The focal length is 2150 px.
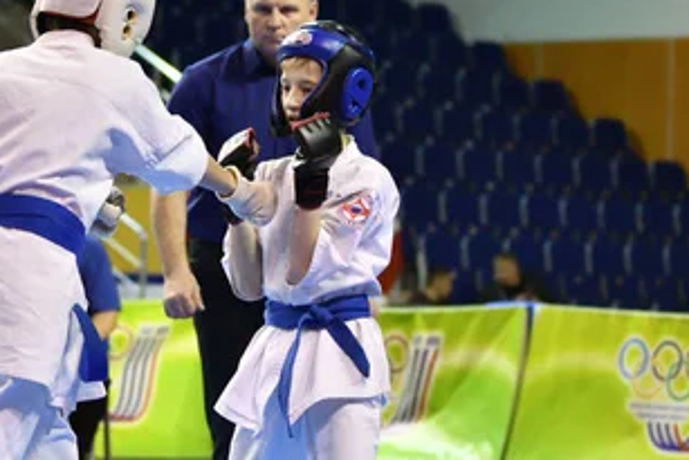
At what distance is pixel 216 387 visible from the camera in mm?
6336

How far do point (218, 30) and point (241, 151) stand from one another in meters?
15.6

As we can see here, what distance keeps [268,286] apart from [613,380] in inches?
304

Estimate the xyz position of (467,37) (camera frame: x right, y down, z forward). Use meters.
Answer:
(1.34, -2.09, 23.42)

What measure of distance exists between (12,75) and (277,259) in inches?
33.9

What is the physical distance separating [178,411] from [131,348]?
0.54m

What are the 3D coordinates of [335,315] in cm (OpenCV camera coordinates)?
(-2, 20, 510)

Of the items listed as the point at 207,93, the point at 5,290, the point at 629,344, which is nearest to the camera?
the point at 5,290

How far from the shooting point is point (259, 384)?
5104 mm

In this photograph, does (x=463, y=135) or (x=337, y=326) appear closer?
(x=337, y=326)

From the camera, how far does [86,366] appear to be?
15.3 ft

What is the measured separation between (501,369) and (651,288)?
683 centimetres

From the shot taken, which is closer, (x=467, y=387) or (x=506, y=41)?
(x=467, y=387)

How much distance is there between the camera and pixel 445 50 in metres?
22.1

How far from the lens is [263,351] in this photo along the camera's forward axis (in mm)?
5166

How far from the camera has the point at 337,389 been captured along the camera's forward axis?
493cm

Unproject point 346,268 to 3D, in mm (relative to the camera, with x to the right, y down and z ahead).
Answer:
(5, 90, 5068)

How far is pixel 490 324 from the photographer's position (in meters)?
13.4

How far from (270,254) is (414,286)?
12447 millimetres

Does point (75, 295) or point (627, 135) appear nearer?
point (75, 295)

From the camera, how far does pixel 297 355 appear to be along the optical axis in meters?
5.05

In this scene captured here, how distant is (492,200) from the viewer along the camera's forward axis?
19.9m

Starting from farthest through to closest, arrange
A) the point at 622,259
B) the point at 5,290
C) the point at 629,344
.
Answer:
the point at 622,259 → the point at 629,344 → the point at 5,290
